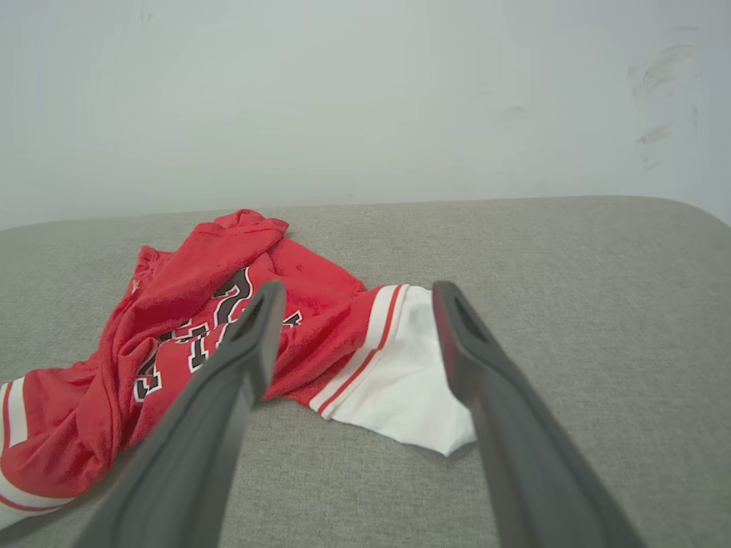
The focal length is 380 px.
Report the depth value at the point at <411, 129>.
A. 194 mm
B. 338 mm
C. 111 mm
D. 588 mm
D
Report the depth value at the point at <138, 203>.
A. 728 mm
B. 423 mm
A
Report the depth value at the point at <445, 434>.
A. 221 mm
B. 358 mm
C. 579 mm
A
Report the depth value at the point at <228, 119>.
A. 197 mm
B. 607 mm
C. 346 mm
B
